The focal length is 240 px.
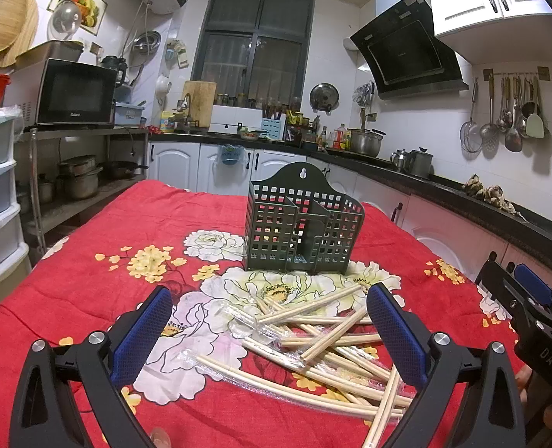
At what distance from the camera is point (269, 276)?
33.1 centimetres

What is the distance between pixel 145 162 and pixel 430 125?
6.582ft

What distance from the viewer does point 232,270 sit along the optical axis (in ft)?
1.11

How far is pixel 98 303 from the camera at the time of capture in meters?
0.21

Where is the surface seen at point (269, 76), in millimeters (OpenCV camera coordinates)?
(-56, -1526, 2130)

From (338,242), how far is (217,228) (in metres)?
0.23

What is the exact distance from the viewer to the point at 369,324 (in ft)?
0.88

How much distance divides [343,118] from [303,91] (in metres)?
0.50

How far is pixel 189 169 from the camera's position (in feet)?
5.60

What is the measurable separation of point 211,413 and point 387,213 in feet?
2.71

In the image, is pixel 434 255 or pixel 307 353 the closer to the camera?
pixel 307 353

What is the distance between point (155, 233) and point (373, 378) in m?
0.41

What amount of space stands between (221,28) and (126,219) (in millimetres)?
2571

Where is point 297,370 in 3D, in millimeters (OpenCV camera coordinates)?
(21, 134, 188)

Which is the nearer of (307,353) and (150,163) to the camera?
(307,353)

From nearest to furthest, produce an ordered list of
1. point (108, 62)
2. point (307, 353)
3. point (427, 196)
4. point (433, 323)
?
point (307, 353) < point (433, 323) < point (427, 196) < point (108, 62)

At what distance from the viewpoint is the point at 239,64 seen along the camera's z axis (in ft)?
6.83

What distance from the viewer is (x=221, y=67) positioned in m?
2.07

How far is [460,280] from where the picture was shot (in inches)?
15.40

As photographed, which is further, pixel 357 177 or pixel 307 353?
pixel 357 177

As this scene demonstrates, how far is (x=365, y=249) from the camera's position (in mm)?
478

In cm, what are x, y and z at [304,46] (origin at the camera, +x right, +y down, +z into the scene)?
(31.9, -188.7, 200.3)

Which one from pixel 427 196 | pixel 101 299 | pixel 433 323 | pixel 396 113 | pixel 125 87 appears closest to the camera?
pixel 101 299
